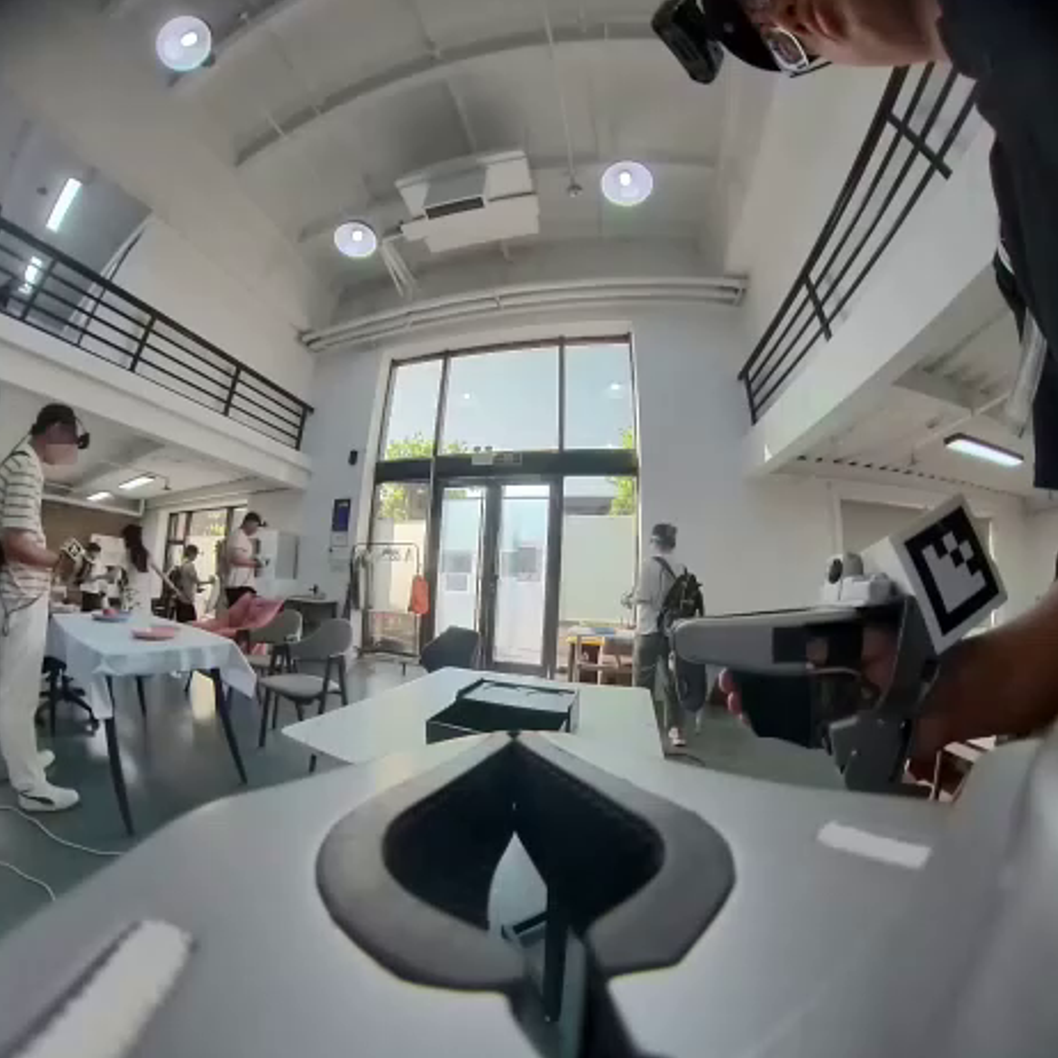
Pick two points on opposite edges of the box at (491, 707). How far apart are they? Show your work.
Physical size ≈ 28.3 cm
Endpoints: (438, 712), (575, 701)
Apparent size = √((575 − 438)² + (712 − 701)²) = 137 px
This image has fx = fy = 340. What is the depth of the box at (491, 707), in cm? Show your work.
Distance = focal length × physical size / apparent size = 340 × 28.3 / 137 = 70.2 cm
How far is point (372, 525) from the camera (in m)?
4.590
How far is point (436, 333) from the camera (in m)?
4.347
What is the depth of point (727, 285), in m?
3.189
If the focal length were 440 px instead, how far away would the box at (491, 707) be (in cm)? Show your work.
Distance = focal length × physical size / apparent size = 440 × 28.3 / 137 = 90.9 cm
